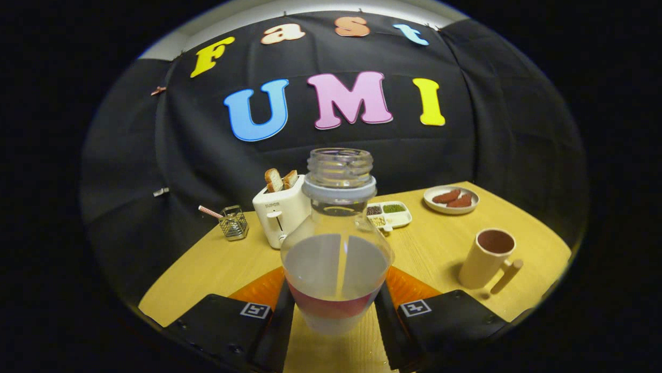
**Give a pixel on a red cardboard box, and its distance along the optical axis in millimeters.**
no red cardboard box in this image

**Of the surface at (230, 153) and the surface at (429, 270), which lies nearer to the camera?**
surface at (429, 270)

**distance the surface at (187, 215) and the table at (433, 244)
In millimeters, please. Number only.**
1127

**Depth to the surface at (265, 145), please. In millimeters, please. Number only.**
709

